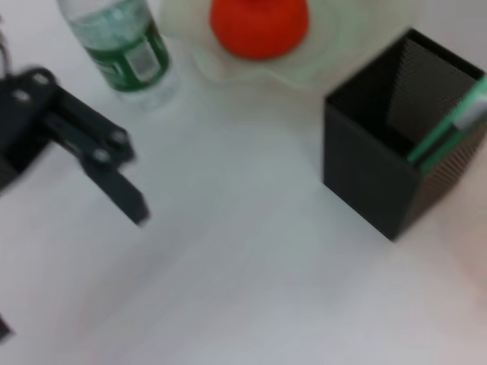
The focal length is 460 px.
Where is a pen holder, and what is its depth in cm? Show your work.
Position in the image: (379, 114)
Opposite edges: (341, 198), (462, 59)
Size in the image = √((462 - 341)² + (198 - 59)²) = 184 px
Physical size ≈ 12.2 cm
Distance from the camera = focal length × physical size / size in the image = 460 × 12.2 / 184 = 30.5 cm
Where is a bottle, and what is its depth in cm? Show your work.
Position in the image: (117, 32)
Opposite edges: (93, 61), (154, 25)
Size in the image = √((154 - 93)² + (61 - 25)²) = 71 px
Physical size ≈ 5.5 cm
Distance from the camera = focal length × physical size / size in the image = 460 × 5.5 / 71 = 35.6 cm
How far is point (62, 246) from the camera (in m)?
0.364
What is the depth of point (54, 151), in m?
0.408
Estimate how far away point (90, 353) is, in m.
0.322
